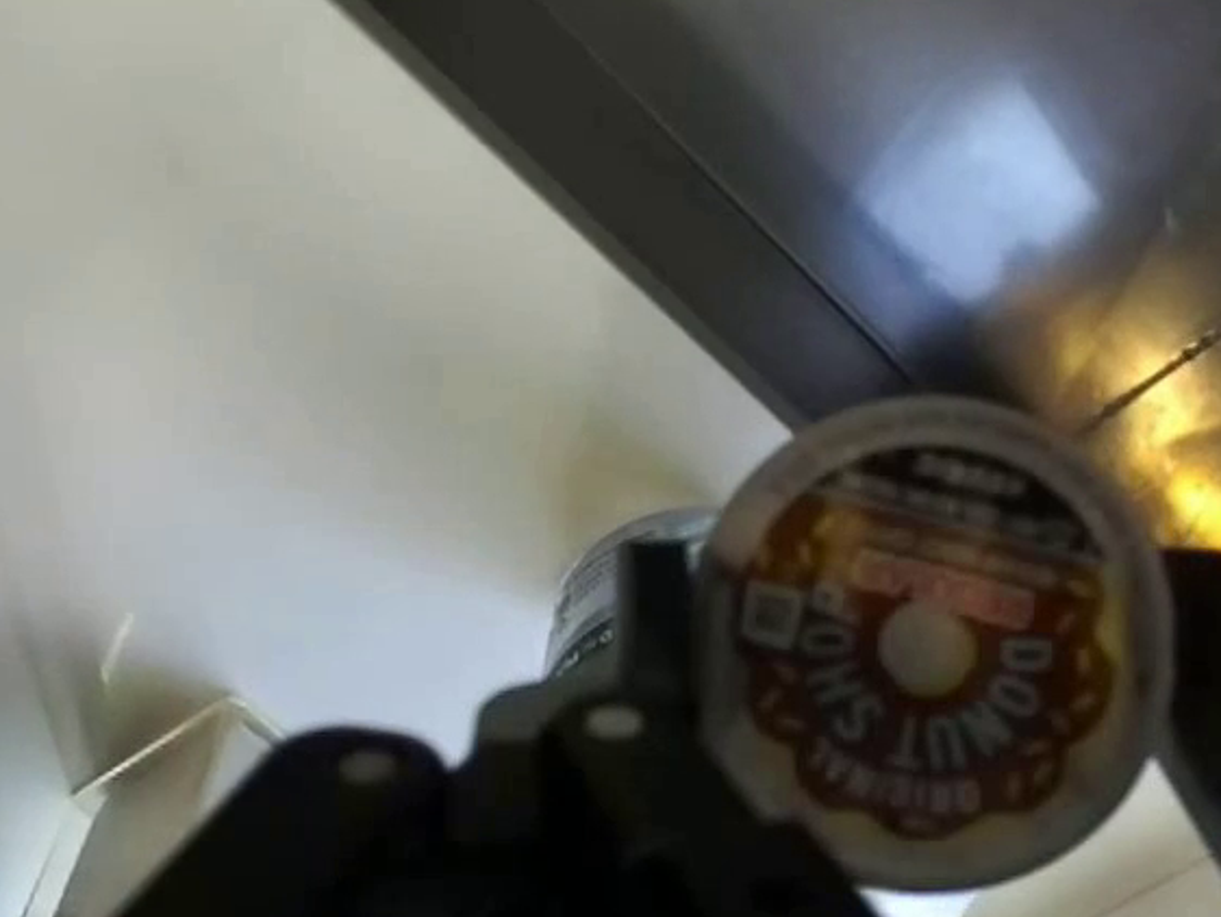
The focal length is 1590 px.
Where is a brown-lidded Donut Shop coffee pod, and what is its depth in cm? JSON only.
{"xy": [930, 587], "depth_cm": 16.0}
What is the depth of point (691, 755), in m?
0.12
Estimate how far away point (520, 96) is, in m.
0.55
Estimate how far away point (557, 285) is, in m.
0.52
